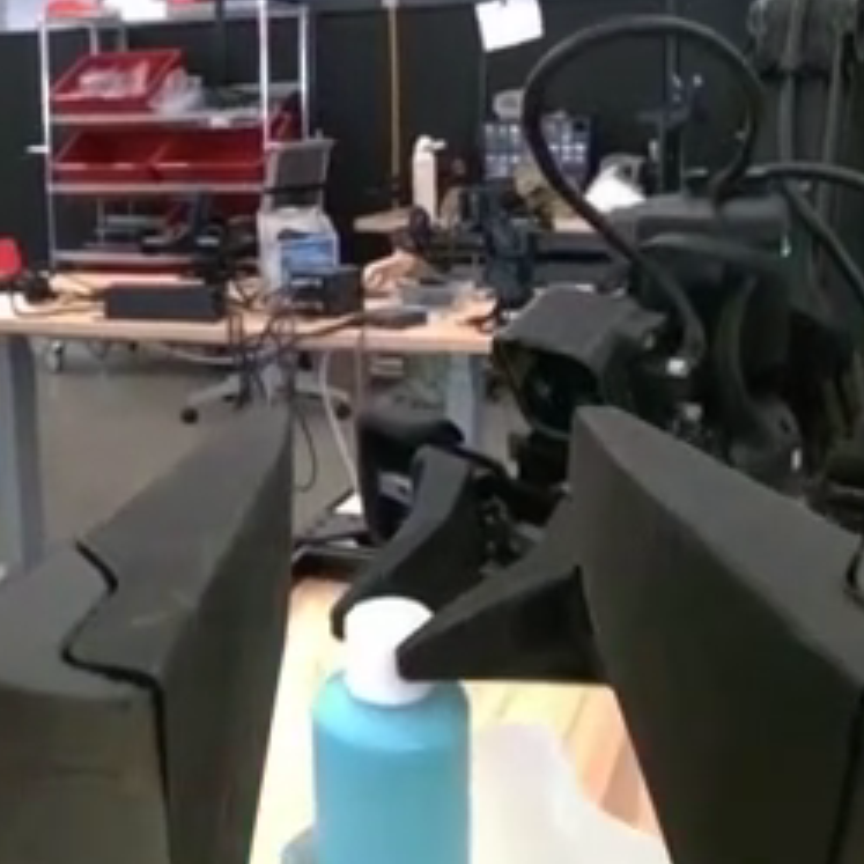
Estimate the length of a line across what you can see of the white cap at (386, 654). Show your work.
Real span ≈ 3.2 cm
Edge pixels: (386, 598), (386, 706)
Span in the image = 706 - 598 = 108 px
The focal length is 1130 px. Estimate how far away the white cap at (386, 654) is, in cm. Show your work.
Distance = focal length · real span / span in the image = 1130 · 3.2 / 108 = 33.5 cm
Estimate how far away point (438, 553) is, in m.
0.381
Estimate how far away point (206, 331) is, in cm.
227.5
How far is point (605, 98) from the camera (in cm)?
478.0
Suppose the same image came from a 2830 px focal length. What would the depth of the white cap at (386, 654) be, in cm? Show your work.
Distance = focal length · real span / span in the image = 2830 · 3.2 / 108 = 83.9 cm
